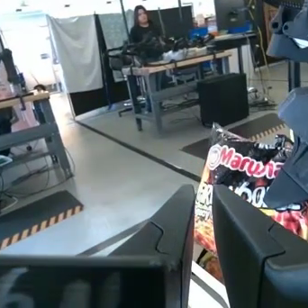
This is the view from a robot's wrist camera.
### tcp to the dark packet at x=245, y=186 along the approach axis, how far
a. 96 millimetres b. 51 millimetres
a. 96 millimetres

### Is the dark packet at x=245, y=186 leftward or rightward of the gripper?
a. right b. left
a. right

